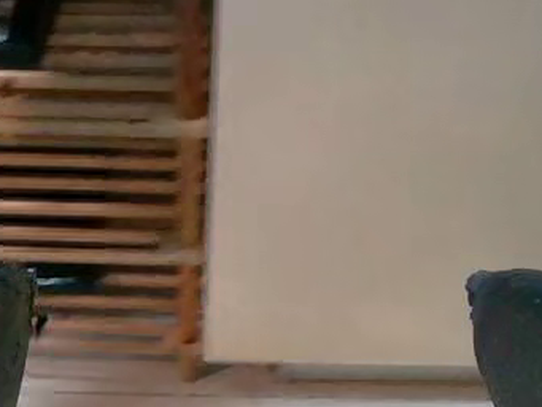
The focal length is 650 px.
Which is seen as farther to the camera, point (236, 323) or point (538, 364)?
point (236, 323)

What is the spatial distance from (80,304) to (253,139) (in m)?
0.427

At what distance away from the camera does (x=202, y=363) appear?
888mm

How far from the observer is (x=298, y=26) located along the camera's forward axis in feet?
1.603

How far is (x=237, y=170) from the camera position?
0.595m

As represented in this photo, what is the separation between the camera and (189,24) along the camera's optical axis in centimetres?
50.5

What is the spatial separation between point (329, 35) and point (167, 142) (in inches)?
8.84

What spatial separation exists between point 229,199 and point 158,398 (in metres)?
0.368

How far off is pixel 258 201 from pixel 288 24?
0.192m

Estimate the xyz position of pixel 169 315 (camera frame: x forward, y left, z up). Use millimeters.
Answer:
(865, 139, -153)

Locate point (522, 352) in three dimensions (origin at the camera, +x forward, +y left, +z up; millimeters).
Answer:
(87, -33, -19)

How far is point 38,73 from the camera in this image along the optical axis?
0.633 m

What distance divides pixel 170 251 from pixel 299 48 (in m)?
0.311

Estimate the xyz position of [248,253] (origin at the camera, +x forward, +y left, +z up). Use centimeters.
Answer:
(68.6, 2.5, -5.3)

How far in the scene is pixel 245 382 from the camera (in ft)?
2.871

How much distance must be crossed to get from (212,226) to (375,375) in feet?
1.249

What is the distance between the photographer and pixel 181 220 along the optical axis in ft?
2.191

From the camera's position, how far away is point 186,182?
24.57 inches

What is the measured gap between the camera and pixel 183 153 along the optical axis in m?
0.597
